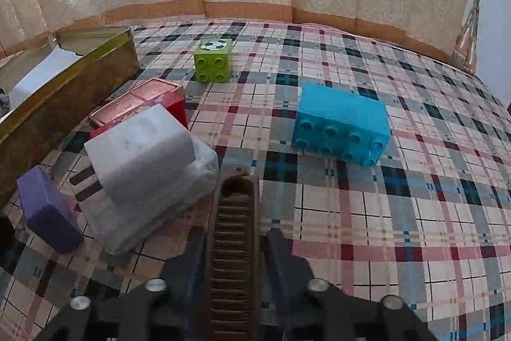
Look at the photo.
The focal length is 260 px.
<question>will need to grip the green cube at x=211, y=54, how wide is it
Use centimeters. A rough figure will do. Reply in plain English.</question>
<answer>The green cube at x=211, y=54 is approximately 3 cm in width.</answer>
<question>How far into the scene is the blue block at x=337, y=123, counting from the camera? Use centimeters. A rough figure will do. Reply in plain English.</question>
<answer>From the viewpoint of this photo, the blue block at x=337, y=123 is 14 cm away.</answer>
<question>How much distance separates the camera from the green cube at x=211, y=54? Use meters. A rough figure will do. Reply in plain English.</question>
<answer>Measured from the camera, the green cube at x=211, y=54 is 0.21 m away.</answer>
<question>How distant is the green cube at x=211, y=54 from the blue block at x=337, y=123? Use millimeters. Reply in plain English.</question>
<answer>The real-world distance between the blue block at x=337, y=123 and the green cube at x=211, y=54 is approximately 130 mm.</answer>
